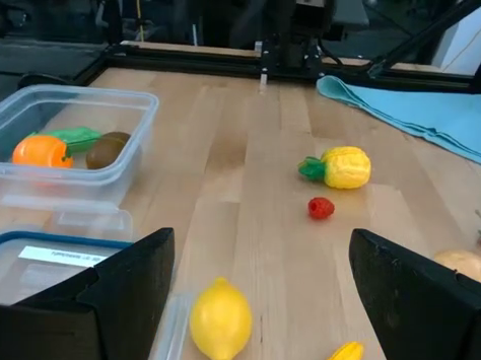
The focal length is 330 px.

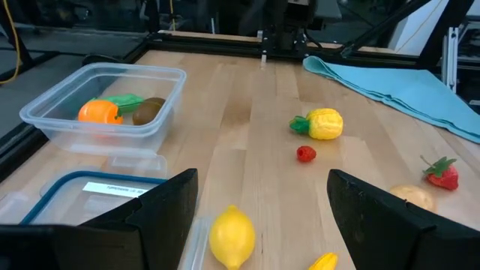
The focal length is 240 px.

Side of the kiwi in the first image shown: left.
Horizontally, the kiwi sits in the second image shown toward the left.
